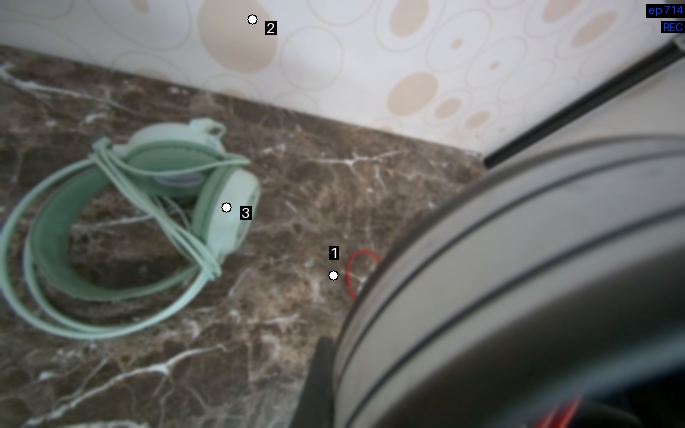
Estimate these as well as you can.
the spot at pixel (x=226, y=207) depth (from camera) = 9.8 in.
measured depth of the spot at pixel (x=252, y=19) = 12.7 in.
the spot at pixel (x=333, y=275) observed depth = 14.9 in.
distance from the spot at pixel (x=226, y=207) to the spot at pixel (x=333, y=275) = 7.7 in.
